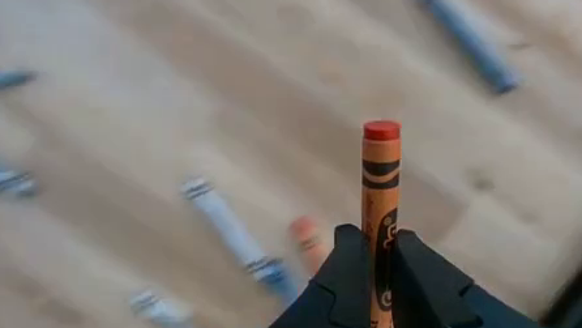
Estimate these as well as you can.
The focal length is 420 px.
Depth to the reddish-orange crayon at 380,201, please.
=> About 3.7 inches
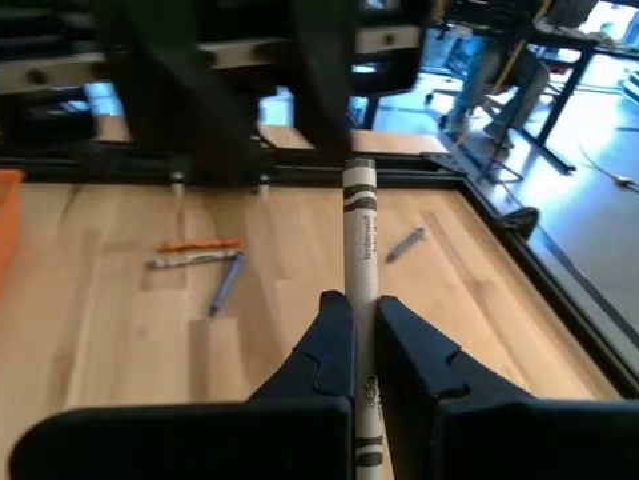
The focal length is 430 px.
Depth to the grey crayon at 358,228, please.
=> About 4.2 inches
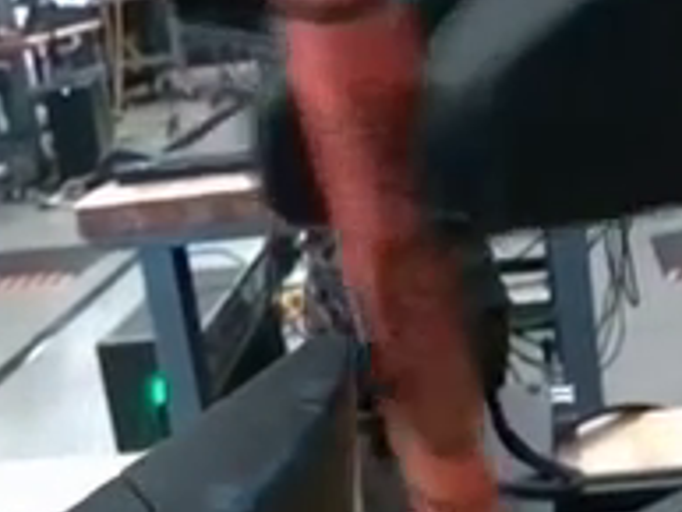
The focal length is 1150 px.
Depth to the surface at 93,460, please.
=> About 29.3 inches
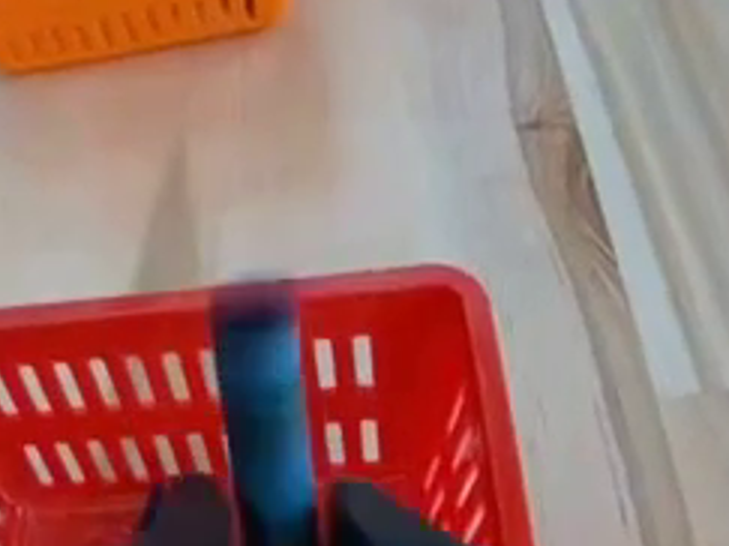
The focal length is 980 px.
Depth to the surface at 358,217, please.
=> About 10.0 inches
